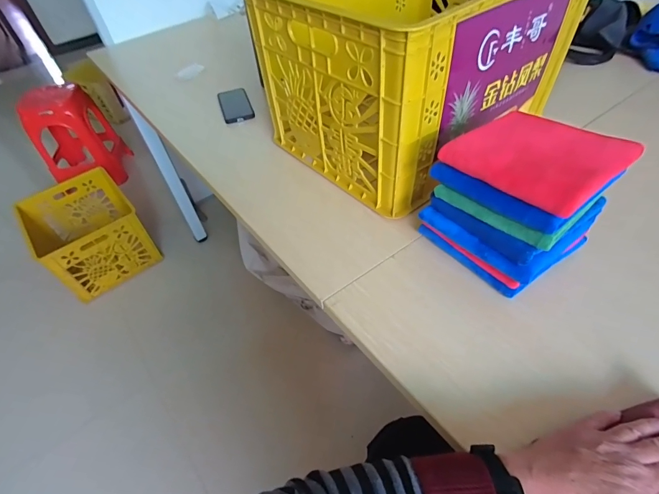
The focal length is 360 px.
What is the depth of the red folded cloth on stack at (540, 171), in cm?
42.8
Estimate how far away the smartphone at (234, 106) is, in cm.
92.4
